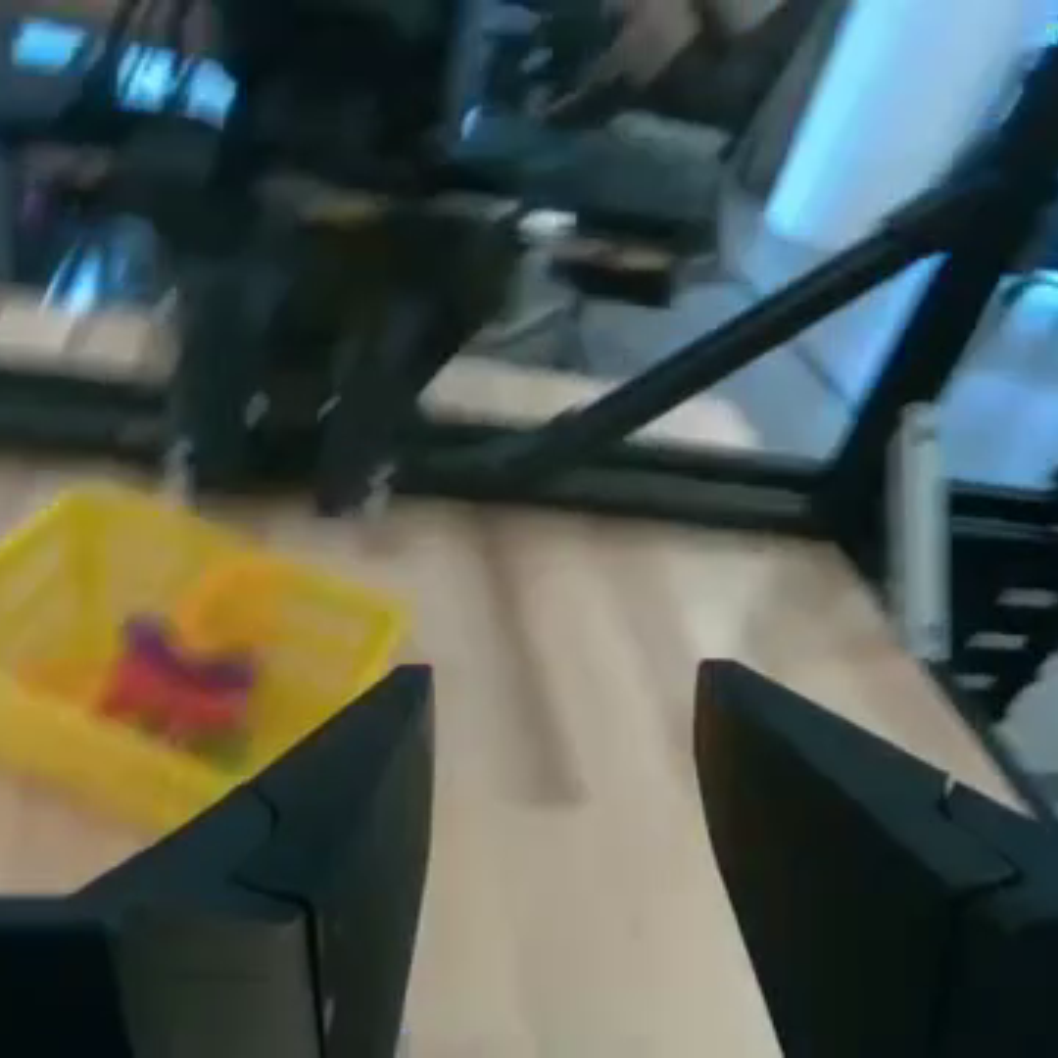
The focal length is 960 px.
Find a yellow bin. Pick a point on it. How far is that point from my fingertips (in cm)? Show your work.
Where the fingertips would meet: pixel (576, 704), depth: about 11.0 cm
Yellow bin: pixel (7, 642), depth: about 36.5 cm
Forward = object depth - fingertip depth = 36.5 - 11.0 = 25.5 cm
Right of the fingertips: about -19.5 cm
Down from the fingertips: about 2.1 cm
Total distance = sqrt(forward^2 + right^2 + down^2) = sqrt(25.5^2 + (-19.5)^2 + 2.1^2) = 32.2 cm
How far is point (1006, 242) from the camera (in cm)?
50.8
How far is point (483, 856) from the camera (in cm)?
36.7
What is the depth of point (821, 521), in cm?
62.1
